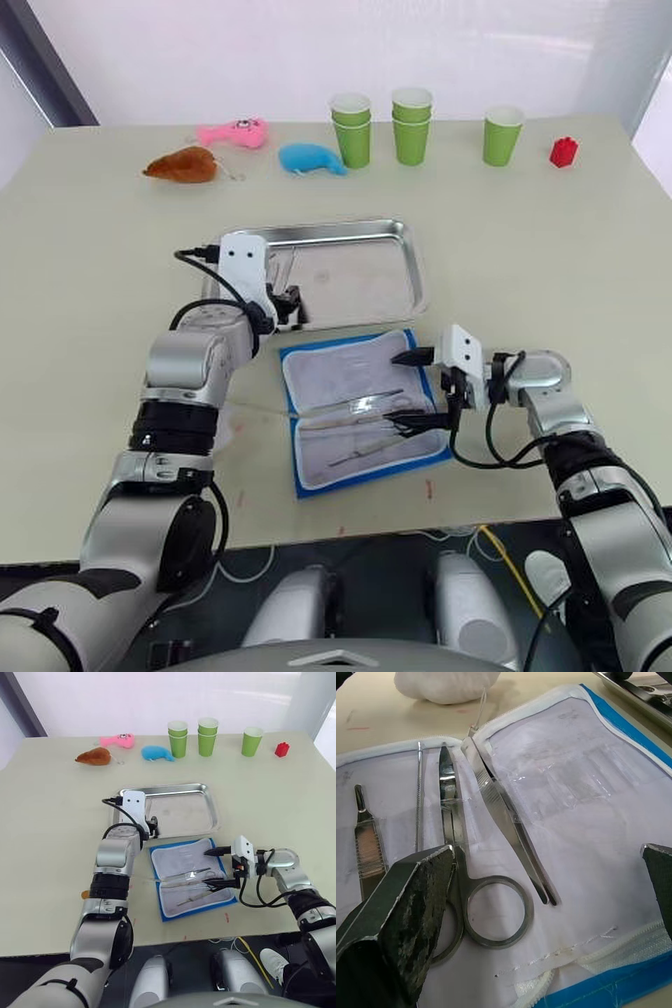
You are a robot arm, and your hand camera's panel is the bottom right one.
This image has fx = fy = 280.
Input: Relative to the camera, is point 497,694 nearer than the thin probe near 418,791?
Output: Nope.
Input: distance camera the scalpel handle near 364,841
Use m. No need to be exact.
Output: Roughly 0.12 m.
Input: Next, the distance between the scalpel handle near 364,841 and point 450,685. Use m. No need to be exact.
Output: About 0.15 m.
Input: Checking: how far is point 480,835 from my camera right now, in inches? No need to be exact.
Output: Approximately 5 in.
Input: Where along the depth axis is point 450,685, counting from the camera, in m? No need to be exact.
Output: I'd estimate 0.21 m.
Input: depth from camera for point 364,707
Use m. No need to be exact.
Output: 0.23 m, roughly.
